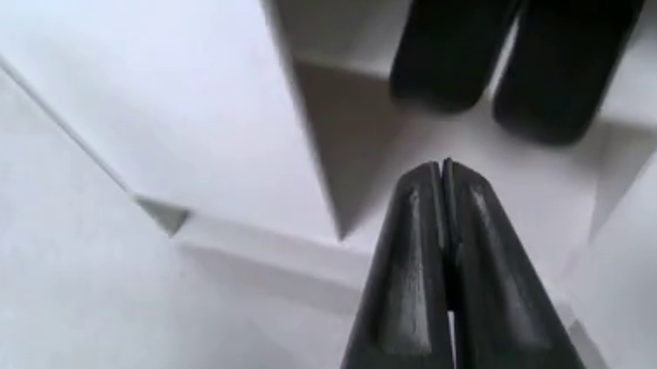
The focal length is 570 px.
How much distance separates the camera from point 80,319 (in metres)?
0.742

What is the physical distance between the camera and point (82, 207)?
0.833 m

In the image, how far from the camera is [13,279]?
0.792 metres

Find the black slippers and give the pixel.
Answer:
(522, 18)

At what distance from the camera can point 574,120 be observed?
35.7 centimetres

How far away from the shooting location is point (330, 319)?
2.232 feet

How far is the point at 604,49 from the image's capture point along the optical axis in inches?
14.06

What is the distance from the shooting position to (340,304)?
2.239 ft

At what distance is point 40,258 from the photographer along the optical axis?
0.802m
